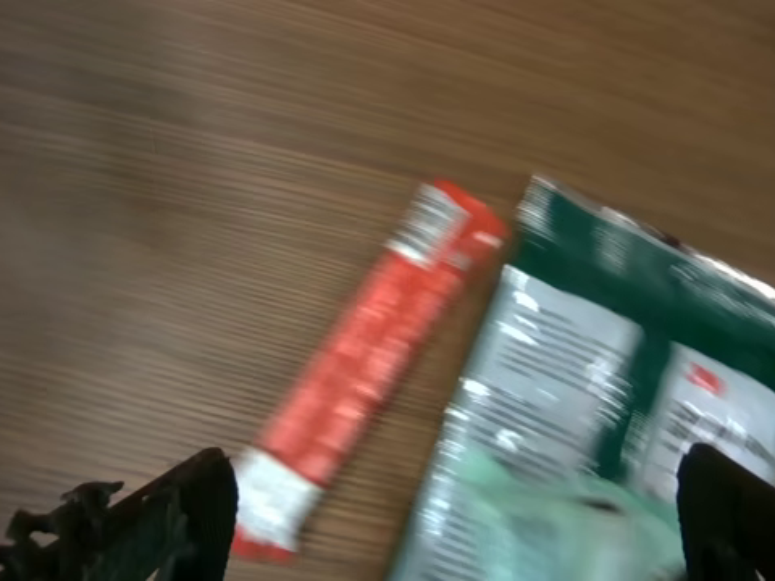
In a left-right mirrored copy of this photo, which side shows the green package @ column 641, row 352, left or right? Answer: Left.
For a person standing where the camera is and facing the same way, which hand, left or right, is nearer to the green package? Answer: Right.
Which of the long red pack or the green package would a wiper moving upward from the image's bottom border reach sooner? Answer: The green package.
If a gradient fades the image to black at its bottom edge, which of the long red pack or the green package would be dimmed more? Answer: The green package.
